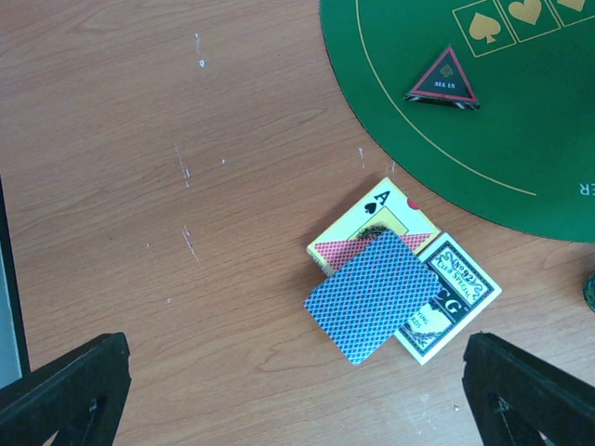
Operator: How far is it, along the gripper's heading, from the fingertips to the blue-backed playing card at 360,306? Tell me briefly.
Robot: Approximately 153 mm.
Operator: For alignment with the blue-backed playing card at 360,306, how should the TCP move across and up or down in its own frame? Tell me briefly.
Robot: It's 49 mm right and 101 mm down.
